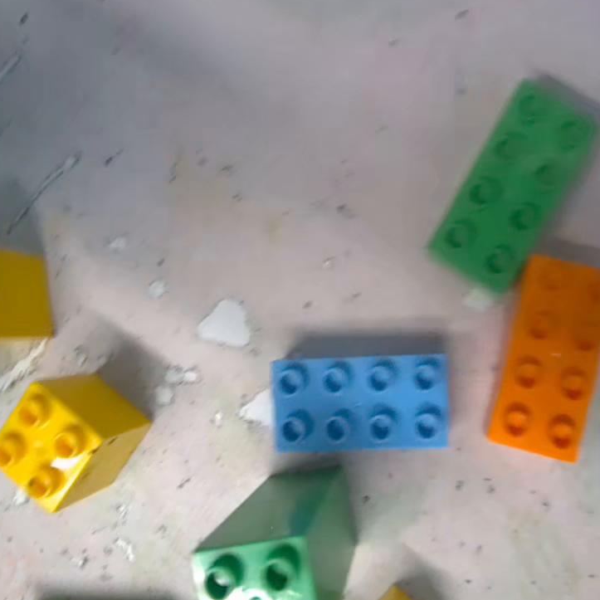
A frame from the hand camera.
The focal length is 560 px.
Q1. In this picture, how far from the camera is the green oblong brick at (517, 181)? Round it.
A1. 20 cm, roughly.

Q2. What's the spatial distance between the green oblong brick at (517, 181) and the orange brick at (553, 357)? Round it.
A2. It's about 6 cm.

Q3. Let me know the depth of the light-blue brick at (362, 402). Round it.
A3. The camera is 20 cm from the light-blue brick at (362, 402).

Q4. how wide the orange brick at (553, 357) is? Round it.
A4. It's about 3 cm across.

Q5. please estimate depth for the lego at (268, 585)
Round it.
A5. I'd estimate 14 cm.

